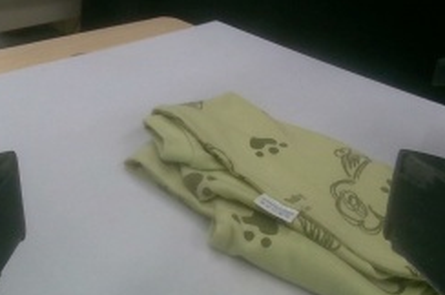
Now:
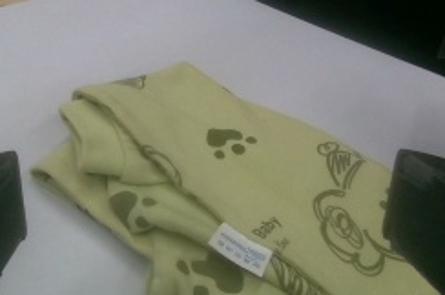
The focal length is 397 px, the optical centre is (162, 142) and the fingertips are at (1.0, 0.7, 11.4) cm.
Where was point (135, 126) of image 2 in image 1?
[199, 131]
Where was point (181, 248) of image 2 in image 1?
[235, 208]
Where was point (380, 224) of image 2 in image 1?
[382, 204]
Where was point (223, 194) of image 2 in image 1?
[263, 177]
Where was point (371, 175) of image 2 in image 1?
[375, 170]
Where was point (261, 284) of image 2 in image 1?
[290, 231]
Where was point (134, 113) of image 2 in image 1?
[197, 124]
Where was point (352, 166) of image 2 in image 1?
[361, 164]
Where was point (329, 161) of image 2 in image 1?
[343, 160]
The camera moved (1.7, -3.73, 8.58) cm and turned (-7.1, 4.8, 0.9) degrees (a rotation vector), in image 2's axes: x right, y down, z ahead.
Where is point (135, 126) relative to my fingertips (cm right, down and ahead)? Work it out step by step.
Match in image 1: (199, 131)
Lens distortion: small
Without the rotation = (199, 131) rotated by (7.1, -4.8, -0.9) degrees = (165, 81)
Parallax in y = 81 - 126 = -45 px
Pixels from centre = 81 - 142 = -61 px
Depth = (focal length × move down - pixels from centre × move ahead) / parallax = (397 × (-3.73) - (-61) × 8.58) / (-45) = (-1480.81 - (-523.38)) / (-45) = -957.43 / (-45) = 21.3 cm
Right of the camera = (x - centre x) × depth / focal length = (135 - 162) × 21.3 / 397 = -1.4 cm
Down from the camera = (y - centre y) × depth / focal length = (126 - 142) × 21.3 / 397 = -0.9 cm
From the fingertips = (right, down, depth) - fingertips = (-1.4, -0.9, 21.3) - (1.0, 0.7, 11.4) = (-2.4, -1.6, 9.9) cm
Would the fingertips close on that exact spot? no
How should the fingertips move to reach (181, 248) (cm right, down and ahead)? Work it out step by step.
Match in image 1: (235, 208)
Lens distortion: small
Without the rotation = (235, 208) rotated by (7.1, -4.8, -0.9) degrees = (201, 157)
Parallax in y = 157 - 248 = -91 px
Pixels from centre = 157 - 142 = 15 px
Depth = (focal length × move down - pixels from centre × move ahead) / parallax = (397 × (-3.73) - 15 × 8.58) / (-91) = (-1480.81 - 128.7) / (-91) = -1609.51 / (-91) = 17.7 cm
Right of the camera = (x - centre x) × depth / focal length = (181 - 162) × 17.7 / 397 = 0.8 cm
Down from the camera = (y - centre y) × depth / focal length = (248 - 142) × 17.7 / 397 = 4.7 cm
From the fingertips = (right, down, depth) - fingertips = (0.8, 4.7, 17.7) - (1.0, 0.7, 11.4) = (-0.2, 4.0, 6.3) cm
Would the fingertips close on that exact spot? no
